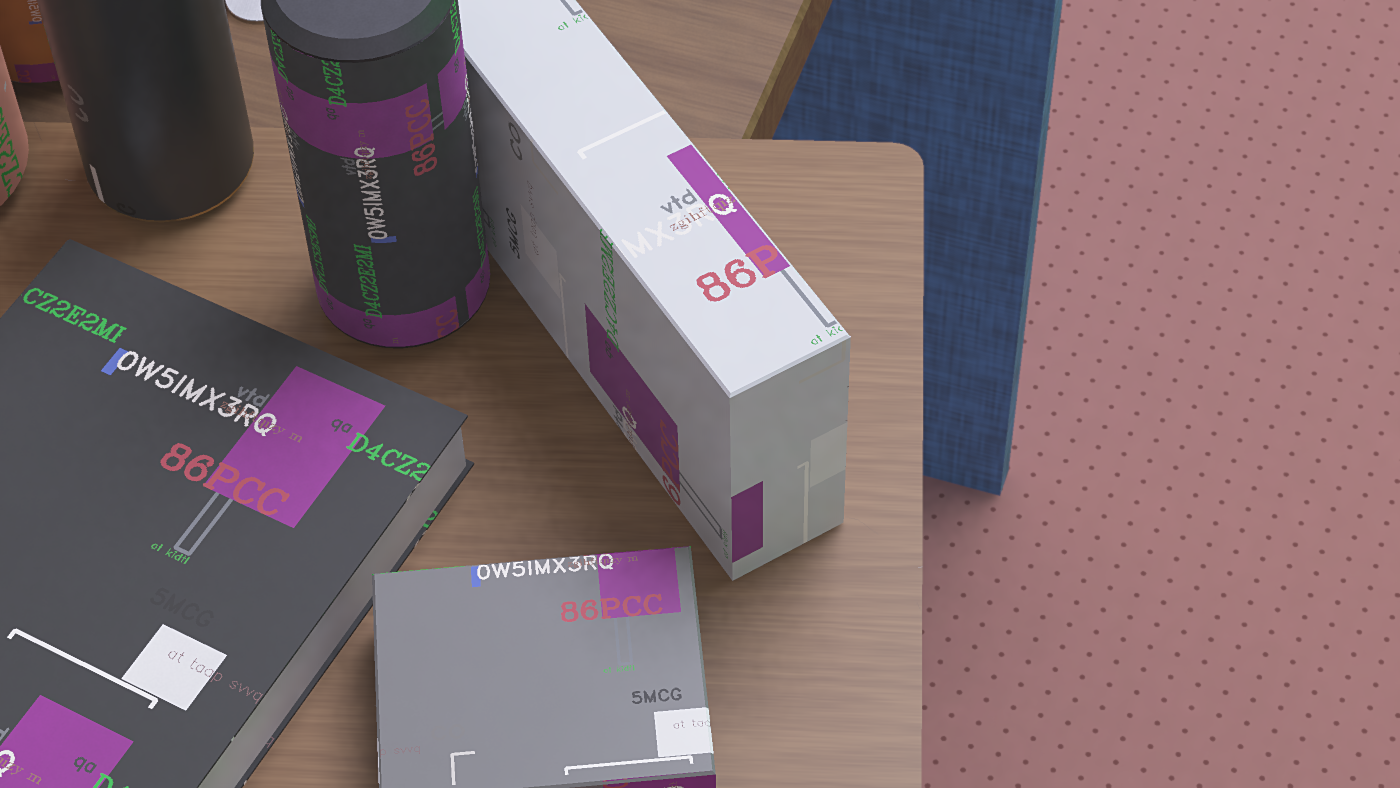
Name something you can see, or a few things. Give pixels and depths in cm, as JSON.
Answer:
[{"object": "box", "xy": [657, 283], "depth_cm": 79.5}]

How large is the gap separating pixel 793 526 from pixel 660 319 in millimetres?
82

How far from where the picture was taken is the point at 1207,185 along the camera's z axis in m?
2.005

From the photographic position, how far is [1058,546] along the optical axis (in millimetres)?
1833

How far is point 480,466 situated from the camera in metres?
0.869

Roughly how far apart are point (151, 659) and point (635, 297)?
0.536 ft

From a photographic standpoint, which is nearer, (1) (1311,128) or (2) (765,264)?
(2) (765,264)

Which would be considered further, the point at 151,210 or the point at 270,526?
the point at 151,210

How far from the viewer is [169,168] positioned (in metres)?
0.902

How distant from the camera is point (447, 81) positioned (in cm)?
81.5

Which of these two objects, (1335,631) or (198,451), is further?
(1335,631)

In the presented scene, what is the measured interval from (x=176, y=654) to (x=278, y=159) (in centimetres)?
20.0

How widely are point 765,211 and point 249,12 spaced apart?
190 millimetres

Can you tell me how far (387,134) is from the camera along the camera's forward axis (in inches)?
32.04

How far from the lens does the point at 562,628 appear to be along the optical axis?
0.803m

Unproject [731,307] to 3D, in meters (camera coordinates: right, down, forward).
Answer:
(0.008, -0.023, 0.789)

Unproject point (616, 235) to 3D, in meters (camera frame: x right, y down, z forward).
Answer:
(-0.023, -0.043, 0.805)

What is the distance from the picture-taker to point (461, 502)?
861mm
